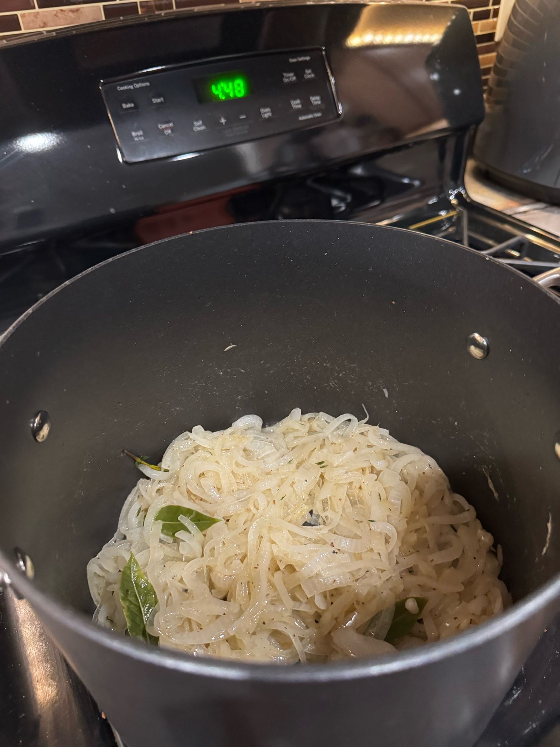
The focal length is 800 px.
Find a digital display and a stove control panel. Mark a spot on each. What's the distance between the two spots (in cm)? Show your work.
Digital display: at (222, 86), depth ≈ 85.3 cm
Stove control panel: at (219, 103), depth ≈ 85.5 cm
Gap in the image plane ≈ 1.7 cm
Depth gap = 85.5 - 85.3 = 0.2 cm
Distance = sqrt(gap in the image plane^2 + depth gap^2) = sqrt(1.7^2 + 0.2^2) = 1.7 cm
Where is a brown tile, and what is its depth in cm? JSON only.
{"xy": [60, 17], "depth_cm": 88.6}
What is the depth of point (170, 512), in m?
0.837
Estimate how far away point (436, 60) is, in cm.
96.1
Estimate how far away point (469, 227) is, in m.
1.019
